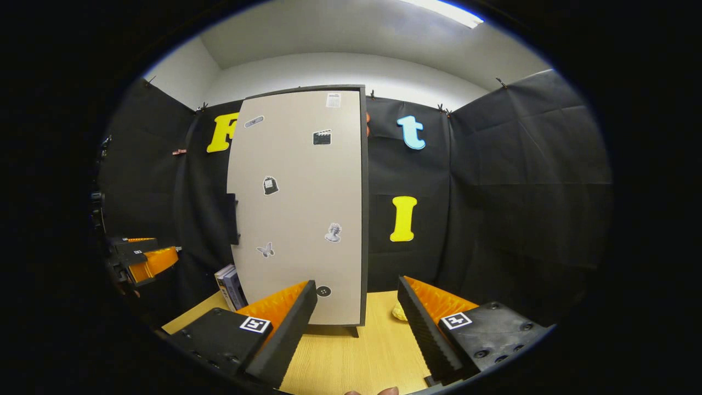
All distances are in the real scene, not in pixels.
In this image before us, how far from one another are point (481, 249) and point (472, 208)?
0.260 m

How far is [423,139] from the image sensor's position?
97.6 centimetres

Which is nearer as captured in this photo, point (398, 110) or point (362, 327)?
point (362, 327)

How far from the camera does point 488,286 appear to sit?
0.576 meters

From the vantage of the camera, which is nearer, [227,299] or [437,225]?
[227,299]

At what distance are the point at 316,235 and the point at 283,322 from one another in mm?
322

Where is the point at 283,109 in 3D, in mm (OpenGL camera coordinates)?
(-180, 272, -378)

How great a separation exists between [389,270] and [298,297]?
3.314 feet

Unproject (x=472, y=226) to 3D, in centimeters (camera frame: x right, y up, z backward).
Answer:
(65.4, -15.2, -78.6)

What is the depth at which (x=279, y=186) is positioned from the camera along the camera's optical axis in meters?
0.384

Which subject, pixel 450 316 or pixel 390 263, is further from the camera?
pixel 390 263

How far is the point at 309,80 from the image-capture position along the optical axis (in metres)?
0.928

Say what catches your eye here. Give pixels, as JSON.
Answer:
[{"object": "table", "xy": [340, 362]}]

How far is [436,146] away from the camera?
0.987 metres

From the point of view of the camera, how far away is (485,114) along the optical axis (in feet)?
2.010

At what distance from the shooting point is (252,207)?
15.02 inches

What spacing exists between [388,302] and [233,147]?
920mm

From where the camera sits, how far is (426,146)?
3.210 ft
